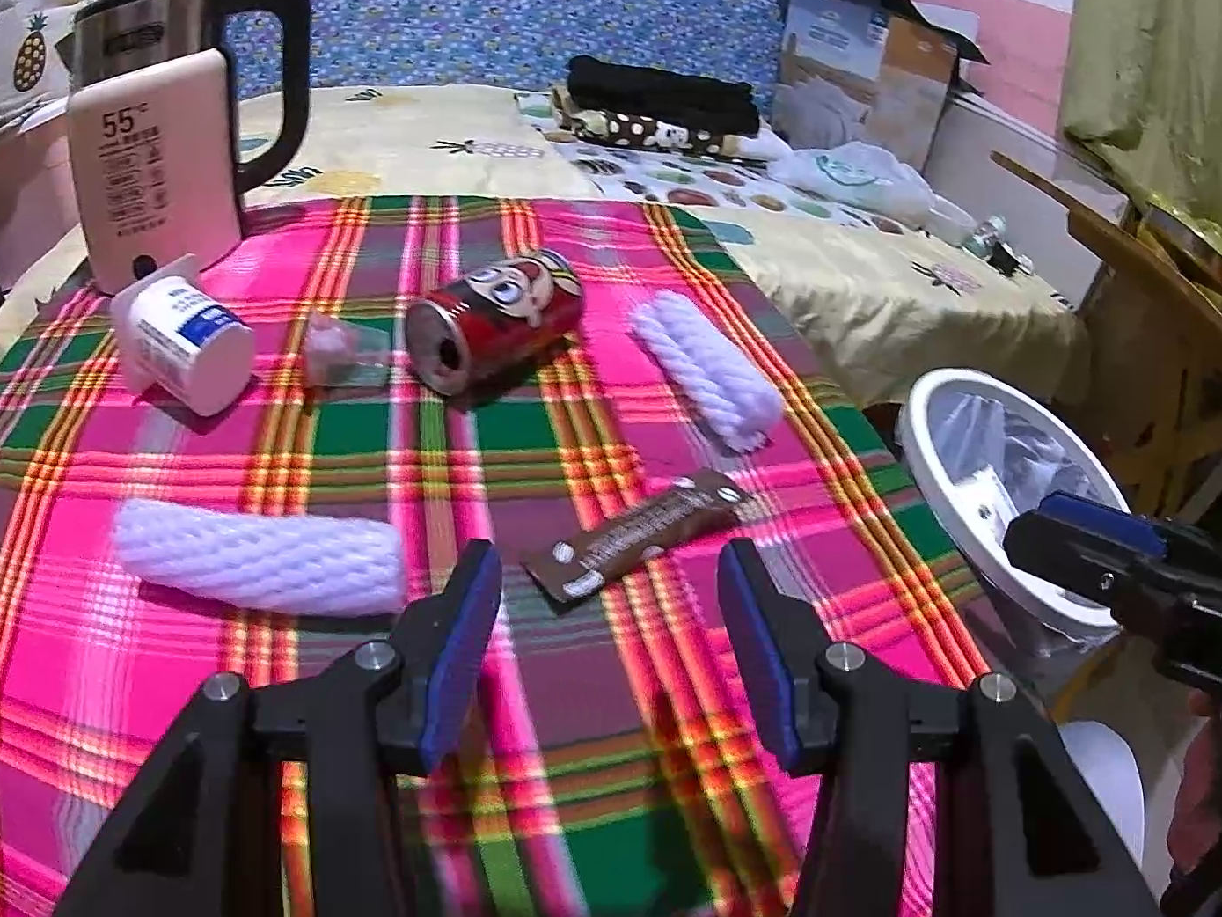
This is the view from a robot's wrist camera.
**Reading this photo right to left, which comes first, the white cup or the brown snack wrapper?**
the brown snack wrapper

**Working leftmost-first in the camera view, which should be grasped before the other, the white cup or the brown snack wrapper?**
the white cup

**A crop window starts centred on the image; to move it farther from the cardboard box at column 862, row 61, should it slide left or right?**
left

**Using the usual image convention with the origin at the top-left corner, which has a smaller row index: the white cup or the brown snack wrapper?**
the white cup

